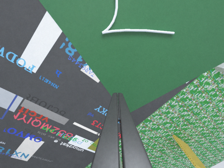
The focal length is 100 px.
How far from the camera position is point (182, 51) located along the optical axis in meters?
0.187

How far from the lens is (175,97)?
4.849 feet

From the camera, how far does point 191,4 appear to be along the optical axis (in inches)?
6.12

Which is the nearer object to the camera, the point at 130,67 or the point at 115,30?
the point at 115,30

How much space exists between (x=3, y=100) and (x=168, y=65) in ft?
1.034

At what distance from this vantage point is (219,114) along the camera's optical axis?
70.66 inches

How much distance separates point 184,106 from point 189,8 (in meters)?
1.815

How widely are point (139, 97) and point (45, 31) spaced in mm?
204

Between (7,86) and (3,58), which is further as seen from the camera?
(7,86)

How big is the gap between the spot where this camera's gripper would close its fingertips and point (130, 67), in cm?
6.9

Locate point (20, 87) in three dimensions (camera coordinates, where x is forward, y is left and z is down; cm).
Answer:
(18.0, 16.2, 0.6)

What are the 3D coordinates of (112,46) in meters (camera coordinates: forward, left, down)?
(0.168, 0.000, -0.061)

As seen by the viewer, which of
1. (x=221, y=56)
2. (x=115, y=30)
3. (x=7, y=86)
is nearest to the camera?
(x=115, y=30)

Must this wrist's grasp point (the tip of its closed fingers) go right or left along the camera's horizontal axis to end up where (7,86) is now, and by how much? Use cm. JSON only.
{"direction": "left", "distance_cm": 19.0}

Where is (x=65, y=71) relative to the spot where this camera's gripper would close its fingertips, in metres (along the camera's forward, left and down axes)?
(0.034, 0.090, -0.036)

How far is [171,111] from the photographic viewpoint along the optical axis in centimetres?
160.5

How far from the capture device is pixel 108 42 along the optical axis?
0.165m

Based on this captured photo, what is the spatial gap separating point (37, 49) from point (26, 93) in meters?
0.087

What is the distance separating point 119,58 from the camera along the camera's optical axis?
0.585 feet

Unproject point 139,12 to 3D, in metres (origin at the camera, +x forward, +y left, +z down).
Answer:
(0.151, -0.041, -0.107)

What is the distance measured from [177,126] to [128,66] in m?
2.117

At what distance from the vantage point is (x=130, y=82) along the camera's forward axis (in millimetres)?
204

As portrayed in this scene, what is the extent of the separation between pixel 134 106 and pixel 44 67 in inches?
7.59

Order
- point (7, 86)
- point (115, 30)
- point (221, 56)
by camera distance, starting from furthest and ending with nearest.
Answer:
1. point (221, 56)
2. point (7, 86)
3. point (115, 30)

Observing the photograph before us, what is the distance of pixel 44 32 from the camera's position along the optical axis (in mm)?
147
